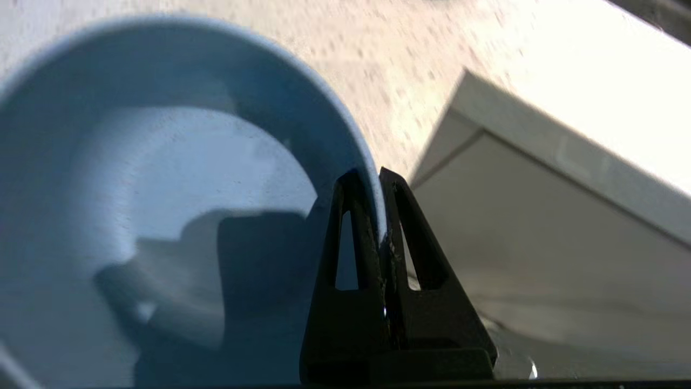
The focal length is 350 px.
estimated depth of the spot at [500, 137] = 9.2 in
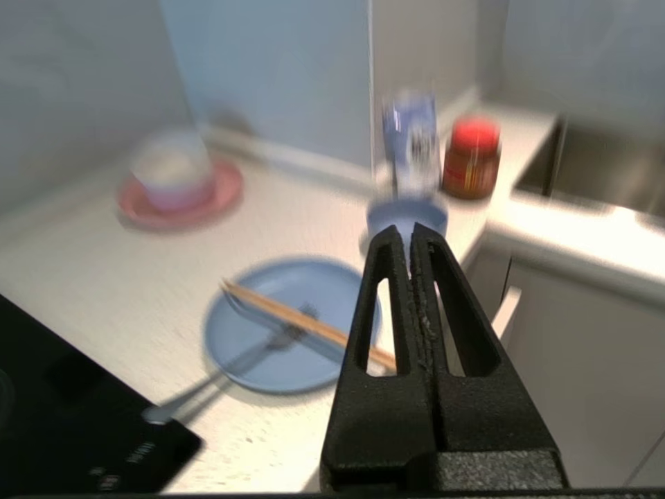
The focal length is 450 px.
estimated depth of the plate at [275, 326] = 21.0 in
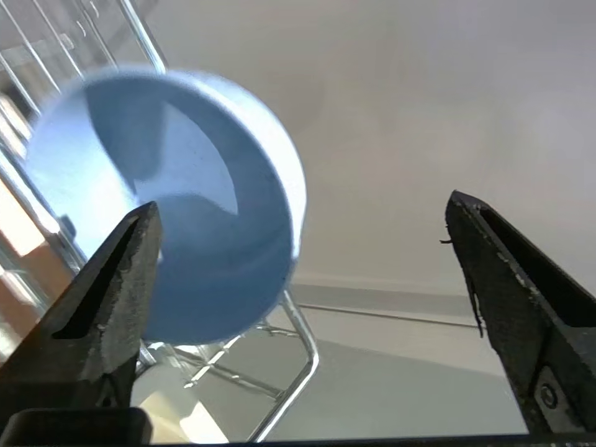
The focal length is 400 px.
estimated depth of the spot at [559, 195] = 8.5 in
